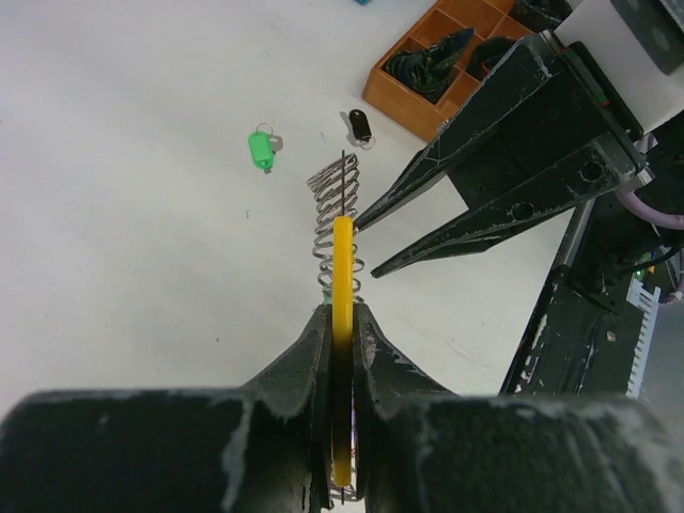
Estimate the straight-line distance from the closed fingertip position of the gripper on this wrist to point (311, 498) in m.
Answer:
0.077

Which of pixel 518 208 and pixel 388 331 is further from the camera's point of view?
pixel 388 331

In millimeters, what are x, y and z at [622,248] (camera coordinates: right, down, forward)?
(325, -9, 491)

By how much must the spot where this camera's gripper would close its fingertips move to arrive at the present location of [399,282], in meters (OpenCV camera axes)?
(0.054, 0.009, 0.282)

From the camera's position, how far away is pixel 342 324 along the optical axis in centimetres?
11.5

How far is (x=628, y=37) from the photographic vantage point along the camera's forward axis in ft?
0.523

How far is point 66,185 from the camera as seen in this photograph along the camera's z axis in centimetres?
38.4

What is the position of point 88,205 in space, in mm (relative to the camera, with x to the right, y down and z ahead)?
(-240, -46, 382)

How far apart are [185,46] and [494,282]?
0.450 m

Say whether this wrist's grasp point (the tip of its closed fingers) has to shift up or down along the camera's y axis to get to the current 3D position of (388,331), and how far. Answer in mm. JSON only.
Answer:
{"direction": "down", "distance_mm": 55}

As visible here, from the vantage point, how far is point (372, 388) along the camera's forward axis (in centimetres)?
7.5

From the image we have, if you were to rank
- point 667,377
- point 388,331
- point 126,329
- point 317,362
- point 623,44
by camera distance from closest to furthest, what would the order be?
point 317,362 → point 623,44 → point 126,329 → point 388,331 → point 667,377

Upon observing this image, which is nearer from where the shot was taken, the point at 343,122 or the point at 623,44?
the point at 623,44

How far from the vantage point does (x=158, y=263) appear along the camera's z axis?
0.376 metres

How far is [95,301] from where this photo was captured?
349mm

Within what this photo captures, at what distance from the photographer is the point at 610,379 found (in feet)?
1.448

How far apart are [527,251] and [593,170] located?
1.120ft

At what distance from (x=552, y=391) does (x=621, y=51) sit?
35.2cm

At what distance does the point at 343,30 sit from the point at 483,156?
17.65 inches

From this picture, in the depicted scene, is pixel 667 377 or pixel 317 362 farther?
pixel 667 377

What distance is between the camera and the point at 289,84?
19.87 inches

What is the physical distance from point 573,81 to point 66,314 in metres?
0.385

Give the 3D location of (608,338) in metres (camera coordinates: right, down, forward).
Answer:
(0.290, 0.092, 0.460)

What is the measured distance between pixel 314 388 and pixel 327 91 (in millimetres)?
492

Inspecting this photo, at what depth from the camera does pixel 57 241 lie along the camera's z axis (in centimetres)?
36.1

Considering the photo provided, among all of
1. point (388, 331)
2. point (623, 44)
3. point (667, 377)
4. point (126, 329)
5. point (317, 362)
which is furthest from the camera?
point (667, 377)

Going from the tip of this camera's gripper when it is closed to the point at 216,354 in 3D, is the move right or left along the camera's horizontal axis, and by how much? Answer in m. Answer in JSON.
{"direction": "left", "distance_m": 0.111}
